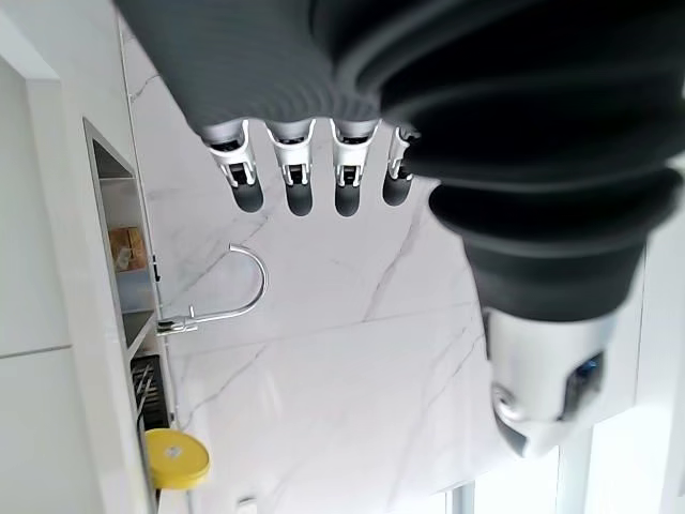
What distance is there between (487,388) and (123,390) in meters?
1.37

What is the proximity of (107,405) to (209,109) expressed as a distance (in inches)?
21.25

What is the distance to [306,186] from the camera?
168 mm

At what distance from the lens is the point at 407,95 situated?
2.50 inches

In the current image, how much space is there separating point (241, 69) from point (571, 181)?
0.07 metres

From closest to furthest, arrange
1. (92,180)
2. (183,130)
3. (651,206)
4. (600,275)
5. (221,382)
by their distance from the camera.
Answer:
(651,206) → (600,275) → (92,180) → (183,130) → (221,382)

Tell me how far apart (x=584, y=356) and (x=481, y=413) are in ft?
5.00

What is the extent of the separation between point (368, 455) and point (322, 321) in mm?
573

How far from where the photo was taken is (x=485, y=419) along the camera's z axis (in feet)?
4.82

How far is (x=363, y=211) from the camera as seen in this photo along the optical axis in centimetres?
115.3

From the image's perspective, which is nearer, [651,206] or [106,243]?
[651,206]

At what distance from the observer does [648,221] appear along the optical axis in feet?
0.23

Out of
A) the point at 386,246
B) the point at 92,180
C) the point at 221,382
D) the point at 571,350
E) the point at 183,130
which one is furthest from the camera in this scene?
the point at 386,246

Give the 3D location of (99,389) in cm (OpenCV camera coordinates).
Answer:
(-34.6, 15.5, 46.2)

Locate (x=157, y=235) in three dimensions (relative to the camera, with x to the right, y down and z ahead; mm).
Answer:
(-539, -119, 942)

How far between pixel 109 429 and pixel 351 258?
2.675 feet

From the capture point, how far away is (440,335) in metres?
1.33

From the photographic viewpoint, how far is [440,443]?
4.582 feet

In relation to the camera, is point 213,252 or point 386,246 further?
point 386,246

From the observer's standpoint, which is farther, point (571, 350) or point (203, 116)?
point (571, 350)

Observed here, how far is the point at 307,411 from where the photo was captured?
116.7 centimetres

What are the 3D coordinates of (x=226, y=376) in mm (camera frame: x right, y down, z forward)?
(-388, 314, 1054)

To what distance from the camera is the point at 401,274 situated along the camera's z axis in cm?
123.6
